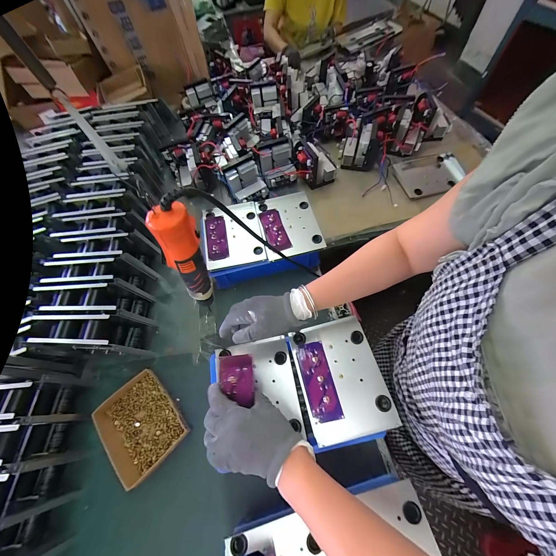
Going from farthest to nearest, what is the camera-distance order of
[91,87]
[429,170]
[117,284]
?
[91,87], [429,170], [117,284]

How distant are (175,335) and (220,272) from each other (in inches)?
9.98

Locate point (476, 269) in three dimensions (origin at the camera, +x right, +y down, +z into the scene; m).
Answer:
(0.186, -0.008, 0.218)

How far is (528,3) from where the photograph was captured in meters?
0.931

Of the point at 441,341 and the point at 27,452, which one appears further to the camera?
the point at 27,452

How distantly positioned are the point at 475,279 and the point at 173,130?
1199mm

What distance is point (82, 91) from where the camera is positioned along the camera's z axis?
99.2 centimetres

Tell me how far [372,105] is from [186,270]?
0.926 m

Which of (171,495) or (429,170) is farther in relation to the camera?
(429,170)

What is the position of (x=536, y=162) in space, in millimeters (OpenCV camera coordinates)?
(197, -88, 177)

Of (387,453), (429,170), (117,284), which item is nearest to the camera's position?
(387,453)

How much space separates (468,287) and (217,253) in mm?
501

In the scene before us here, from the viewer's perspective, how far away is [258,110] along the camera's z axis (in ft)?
3.103

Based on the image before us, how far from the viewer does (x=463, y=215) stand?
240 mm

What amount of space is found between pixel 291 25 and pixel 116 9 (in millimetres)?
848

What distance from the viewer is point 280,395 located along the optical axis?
438mm

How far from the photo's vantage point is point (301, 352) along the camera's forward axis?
18.33 inches

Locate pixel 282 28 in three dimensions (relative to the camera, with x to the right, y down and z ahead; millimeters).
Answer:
(23, -1327, 1240)

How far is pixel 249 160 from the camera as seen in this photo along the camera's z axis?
2.373 ft

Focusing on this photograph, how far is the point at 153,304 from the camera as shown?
641 mm

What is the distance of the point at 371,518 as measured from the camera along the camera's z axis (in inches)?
9.88

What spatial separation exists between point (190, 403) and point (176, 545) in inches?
9.37
